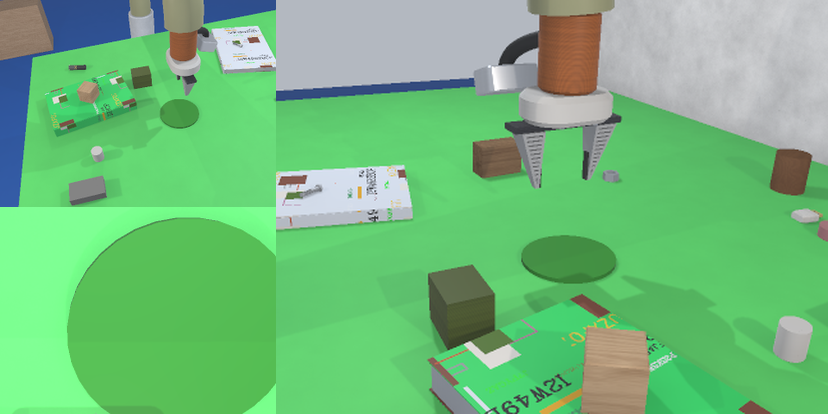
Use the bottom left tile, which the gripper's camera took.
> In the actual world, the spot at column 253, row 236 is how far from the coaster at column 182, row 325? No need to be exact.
0.04m.
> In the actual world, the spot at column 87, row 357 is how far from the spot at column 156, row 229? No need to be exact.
0.06m.
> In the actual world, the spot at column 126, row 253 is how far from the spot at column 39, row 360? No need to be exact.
0.06m.
